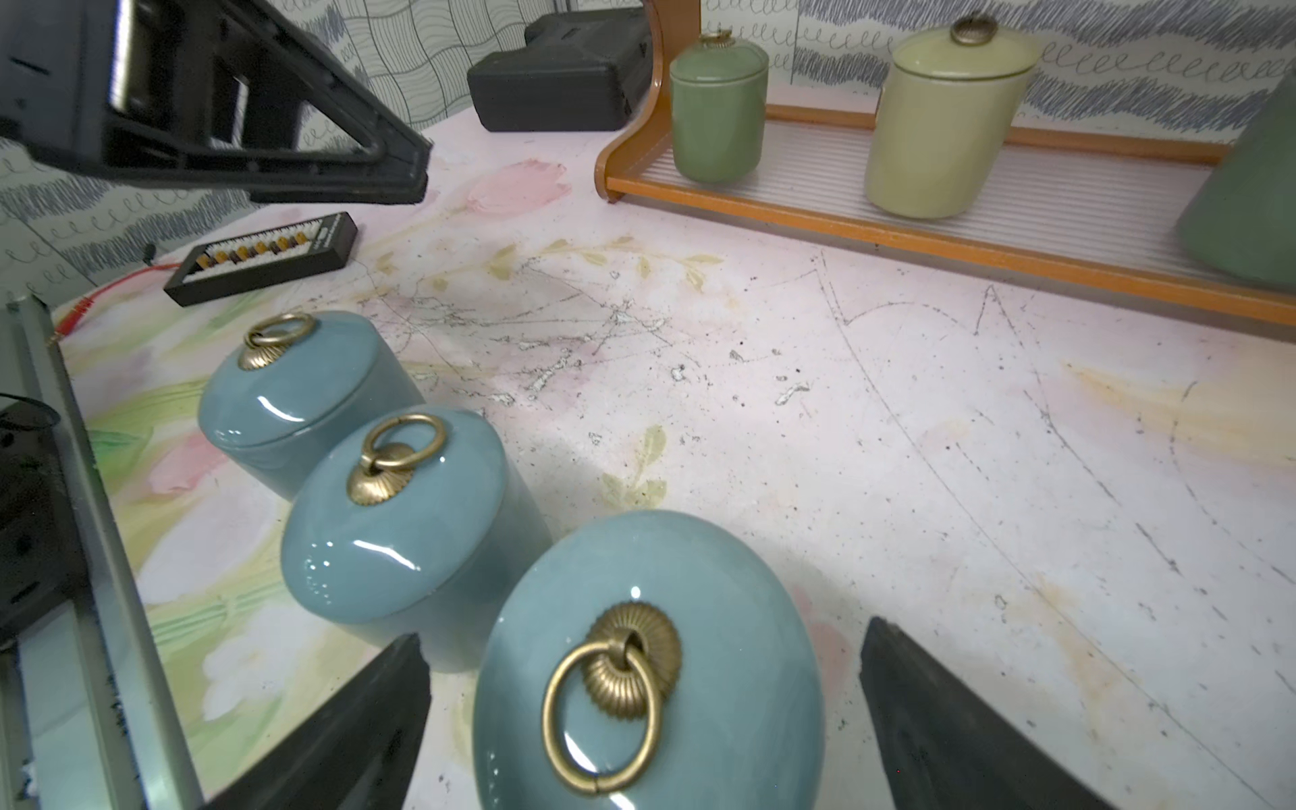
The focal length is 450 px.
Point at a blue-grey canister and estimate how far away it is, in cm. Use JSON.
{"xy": [650, 696], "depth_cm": 9.1}
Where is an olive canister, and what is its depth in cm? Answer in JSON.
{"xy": [960, 71], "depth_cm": 25.9}
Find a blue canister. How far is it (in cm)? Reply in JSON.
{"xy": [312, 375], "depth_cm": 18.7}
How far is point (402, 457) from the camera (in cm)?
14.5
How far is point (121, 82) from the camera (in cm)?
11.4
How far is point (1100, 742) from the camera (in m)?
0.152
